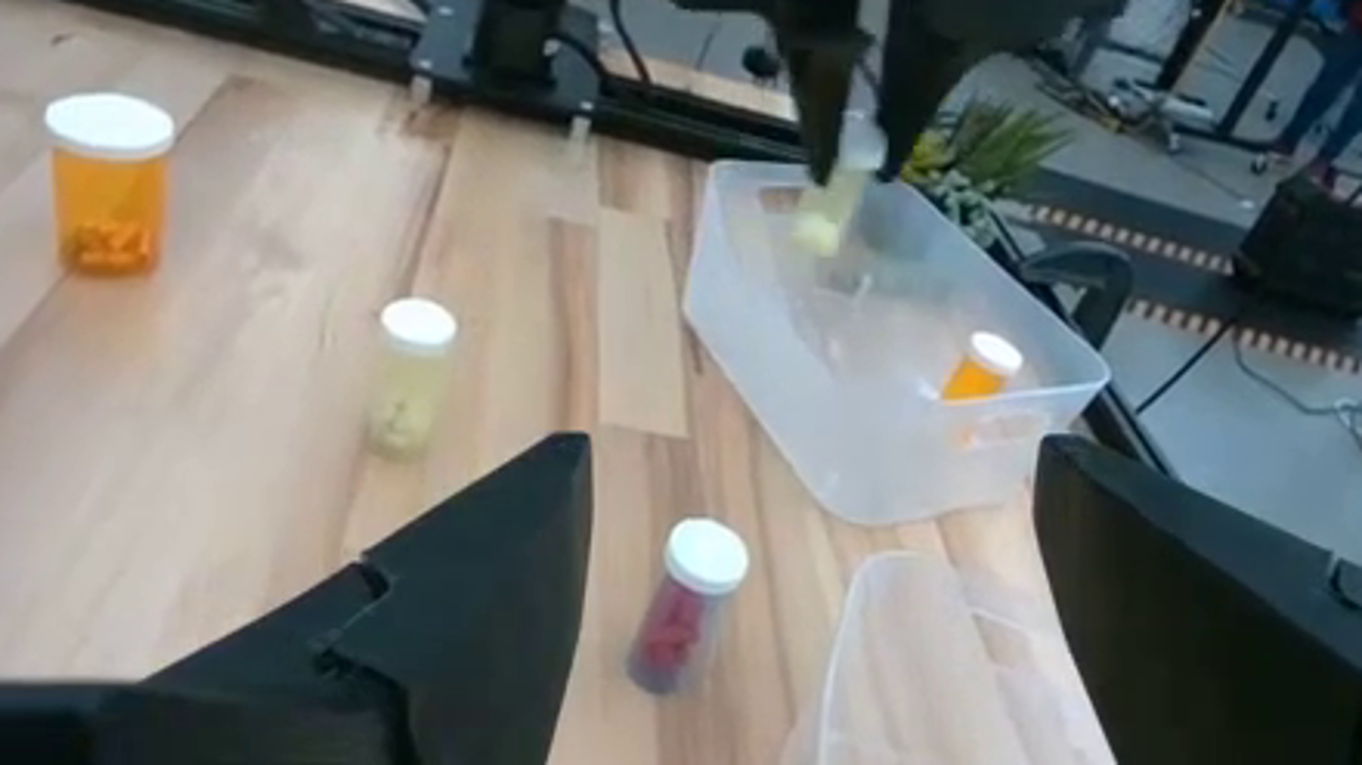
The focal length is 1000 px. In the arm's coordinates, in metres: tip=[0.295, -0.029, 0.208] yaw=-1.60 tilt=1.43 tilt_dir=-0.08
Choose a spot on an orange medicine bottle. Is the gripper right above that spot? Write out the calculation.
Orange medicine bottle: at (109, 128)
Where the gripper would land: below the picture
Offset right in the picture ≈ -0.228 m
Offset up in the picture ≈ 0.291 m
Picture right, in the arm's axes = (cos(yaw), sin(yaw)) = (cos(-1.60), sin(-1.60)) = (-0.029, -1.000)
Picture up, in the arm's axes = (-sin(yaw), cos(yaw)) = (1.000, -0.029)
Move = offset right × picture right + offset up × picture up = -0.228 × (-0.029, -1.000) + 0.291 × (1.000, -0.029) = (0.298, 0.220) m
Goal = tip + move = (0.295, -0.029) + (0.298, 0.220) = (0.593, 0.191) m
Distance to move = √(0.298² + 0.220²) = 0.370 m
Lined up (within 0.02 m)? 0.370 ≥ 0.02, so no
